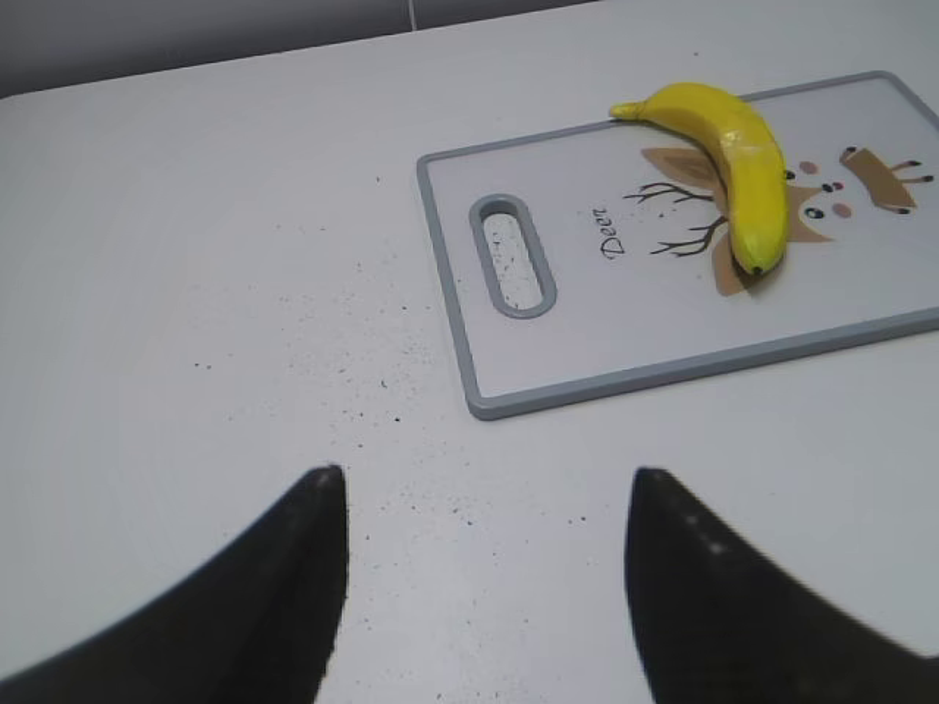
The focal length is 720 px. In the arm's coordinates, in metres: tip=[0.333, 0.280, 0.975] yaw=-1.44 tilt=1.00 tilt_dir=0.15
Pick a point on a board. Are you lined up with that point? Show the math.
Board: pixel (609, 316)
Spot straight below the gripper: below the picture
Offset right in the picture ≈ 0.069 m
Offset up in the picture ≈ 0.211 m
Picture right, in the arm's axes = (cos(yaw), sin(yaw)) = (cos(-1.44), sin(-1.44)) = (0.130, -0.991)
Picture up, in the arm's axes = (-sin(yaw), cos(yaw)) = (0.991, 0.130)
Move = offset right × picture right + offset up × picture up = 0.069 × (0.130, -0.991) + 0.211 × (0.991, 0.130) = (0.218, -0.041) m
Target = tip + move = (0.333, 0.280) + (0.218, -0.041) = (0.551, 0.239) m
Distance to move = √(0.218² + (-0.041)²) = 0.222 m
Lined up (within 0.02 m)? 0.222 ≥ 0.02, so no
